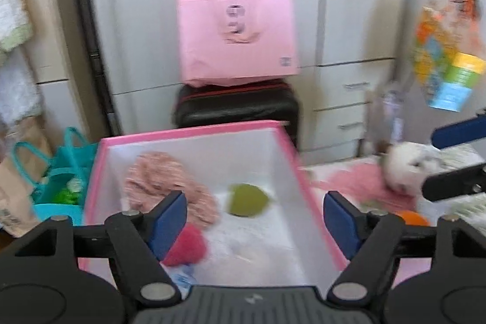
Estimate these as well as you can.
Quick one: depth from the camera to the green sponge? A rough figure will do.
Approximately 16 inches.
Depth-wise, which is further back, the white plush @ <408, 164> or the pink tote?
I'd go with the pink tote.
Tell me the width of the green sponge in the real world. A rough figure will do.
I'd estimate 2 inches.
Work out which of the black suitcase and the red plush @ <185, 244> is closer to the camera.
The red plush.
